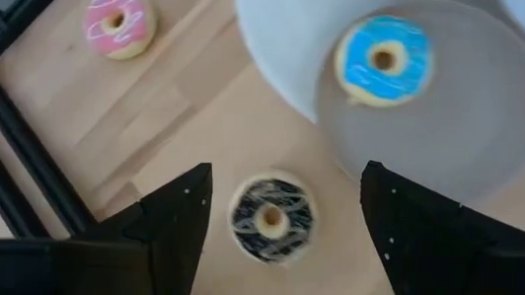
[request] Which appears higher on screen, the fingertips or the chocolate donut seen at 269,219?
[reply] The fingertips
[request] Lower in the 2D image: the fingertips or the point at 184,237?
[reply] The point at 184,237
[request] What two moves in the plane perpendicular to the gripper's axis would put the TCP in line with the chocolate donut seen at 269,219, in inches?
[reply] 0.4 inches to the right and 5.0 inches down
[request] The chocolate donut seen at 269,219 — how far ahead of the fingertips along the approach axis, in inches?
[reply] Approx. 5.8 inches
